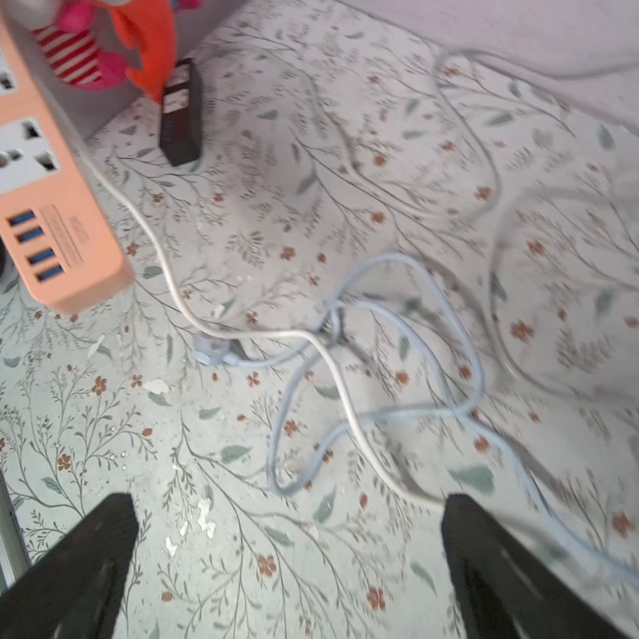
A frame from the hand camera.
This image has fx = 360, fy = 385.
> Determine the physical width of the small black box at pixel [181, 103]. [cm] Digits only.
5.5
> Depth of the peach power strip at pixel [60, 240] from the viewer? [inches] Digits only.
7.3
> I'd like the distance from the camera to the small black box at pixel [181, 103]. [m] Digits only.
0.495
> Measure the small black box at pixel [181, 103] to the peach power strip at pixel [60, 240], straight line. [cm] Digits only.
39.1
